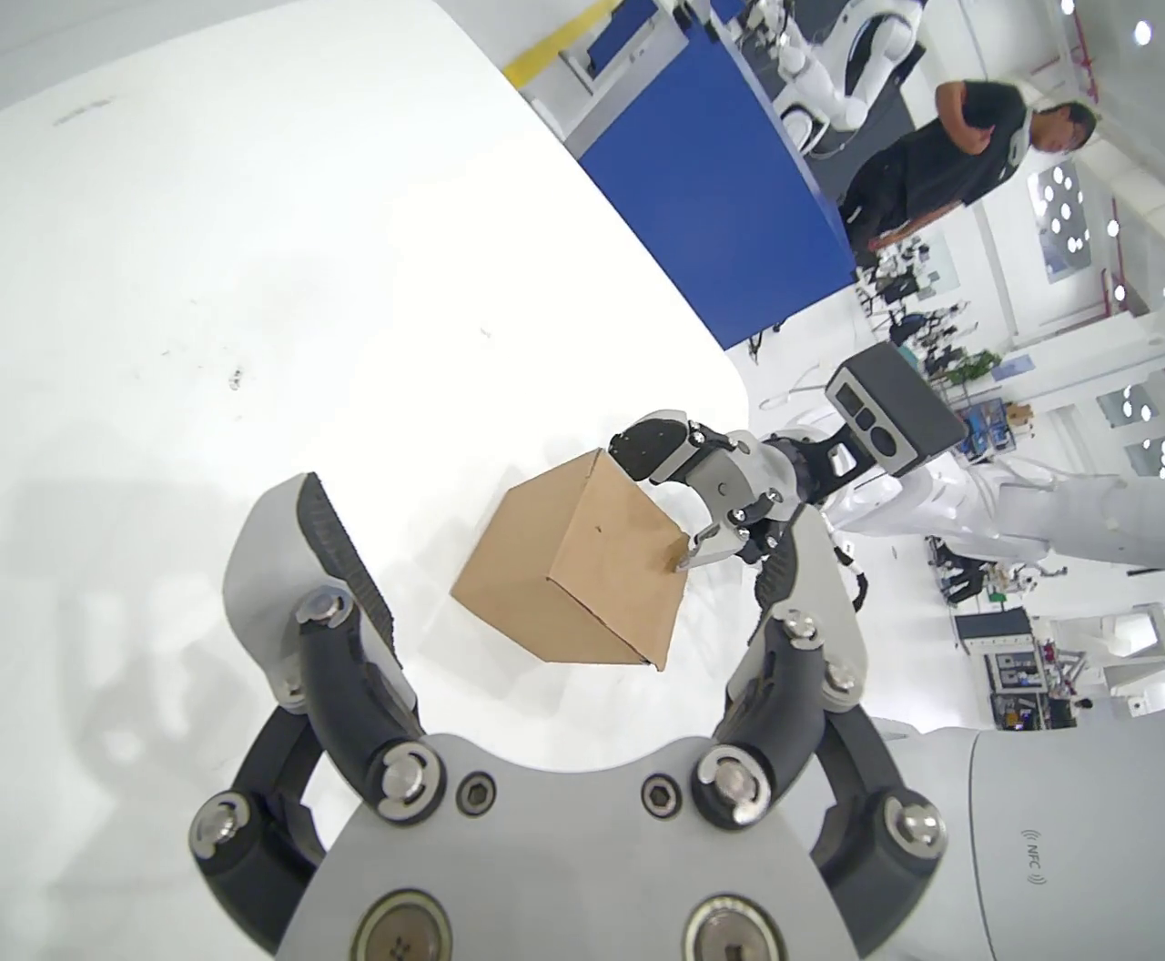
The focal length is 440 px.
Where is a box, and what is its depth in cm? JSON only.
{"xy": [572, 569], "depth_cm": 19.4}
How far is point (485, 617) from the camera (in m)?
0.24
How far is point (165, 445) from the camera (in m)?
0.17
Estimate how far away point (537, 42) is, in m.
2.03
